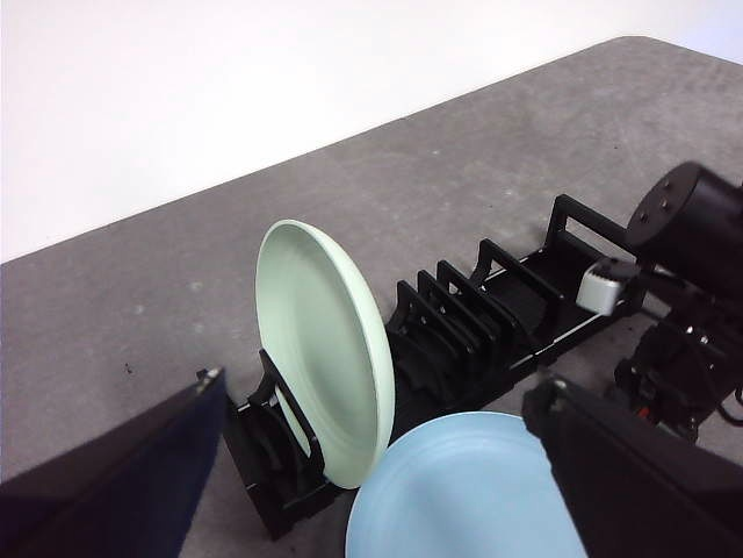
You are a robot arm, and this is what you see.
Would the gripper's fingertips need to travel 14 cm or less in a straight line to reach the rack at x=470, y=336? (Y/N)
N.
Relative to the rack at x=470, y=336, how far left/right, up/down and forward/back is the blue plate at x=462, y=488, using the camera's directions? Measure in cm.
1.1 to the left, 11.7 down, 2.7 back
